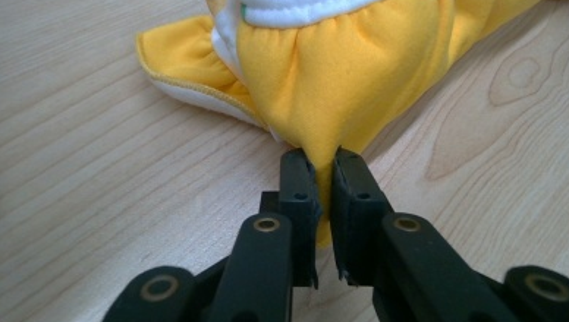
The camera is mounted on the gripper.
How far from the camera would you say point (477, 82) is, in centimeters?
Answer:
15.7 centimeters
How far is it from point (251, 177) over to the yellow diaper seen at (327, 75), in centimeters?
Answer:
5.5 centimeters
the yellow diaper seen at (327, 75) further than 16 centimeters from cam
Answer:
no
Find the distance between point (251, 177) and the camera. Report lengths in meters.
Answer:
0.127 meters
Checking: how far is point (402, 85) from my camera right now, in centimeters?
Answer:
9.9 centimeters
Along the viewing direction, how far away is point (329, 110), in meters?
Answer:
0.090 meters
